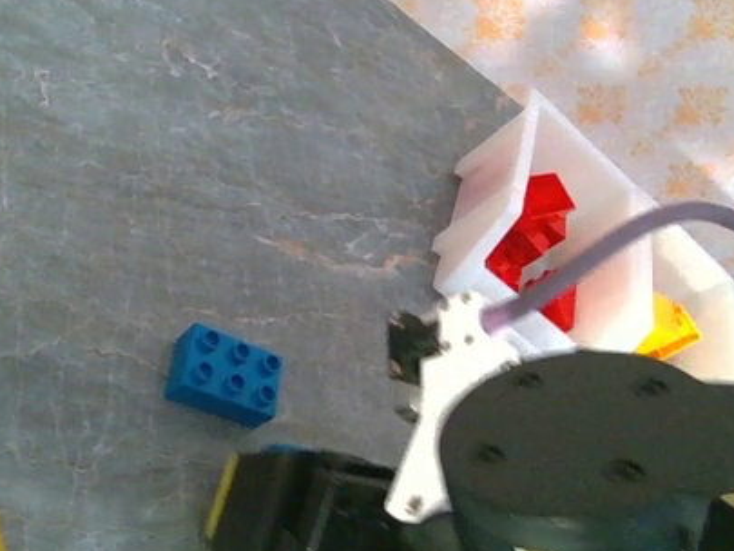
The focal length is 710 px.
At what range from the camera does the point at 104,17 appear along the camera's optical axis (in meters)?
0.398

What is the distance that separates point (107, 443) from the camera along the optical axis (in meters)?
0.292

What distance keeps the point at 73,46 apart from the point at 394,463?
0.929 ft

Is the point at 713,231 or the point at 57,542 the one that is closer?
the point at 57,542

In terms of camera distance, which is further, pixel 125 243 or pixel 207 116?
pixel 207 116

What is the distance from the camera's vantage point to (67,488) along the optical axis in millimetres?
274

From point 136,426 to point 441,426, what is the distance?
0.619 ft

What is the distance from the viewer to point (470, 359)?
0.245 m

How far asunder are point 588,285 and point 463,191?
0.369 ft

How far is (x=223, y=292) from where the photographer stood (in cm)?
36.5

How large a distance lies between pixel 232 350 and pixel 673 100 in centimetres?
55.8

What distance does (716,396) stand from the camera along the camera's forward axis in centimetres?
14.5

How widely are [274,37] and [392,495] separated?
1.176 feet

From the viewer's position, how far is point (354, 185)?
47.1 cm

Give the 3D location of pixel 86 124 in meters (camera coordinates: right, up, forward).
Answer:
(-0.144, 0.077, 0.357)

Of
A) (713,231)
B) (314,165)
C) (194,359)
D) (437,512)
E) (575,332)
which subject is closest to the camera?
(437,512)

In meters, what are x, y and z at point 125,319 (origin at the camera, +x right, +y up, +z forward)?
(-0.111, -0.020, 0.323)

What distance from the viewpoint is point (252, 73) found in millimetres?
458

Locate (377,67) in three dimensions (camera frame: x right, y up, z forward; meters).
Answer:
(0.008, 0.162, 0.556)

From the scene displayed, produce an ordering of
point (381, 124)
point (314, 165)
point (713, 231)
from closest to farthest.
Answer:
point (314, 165), point (381, 124), point (713, 231)

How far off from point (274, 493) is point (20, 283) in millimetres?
146

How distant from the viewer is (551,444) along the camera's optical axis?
0.471 feet
